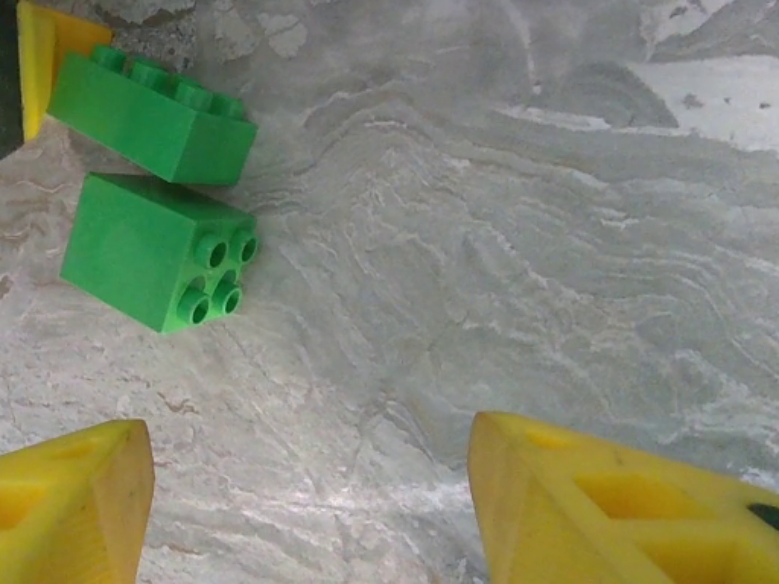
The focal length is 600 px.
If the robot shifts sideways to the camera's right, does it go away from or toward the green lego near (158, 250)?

away from

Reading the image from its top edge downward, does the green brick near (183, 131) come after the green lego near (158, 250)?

no

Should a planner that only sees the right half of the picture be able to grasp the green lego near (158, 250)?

no

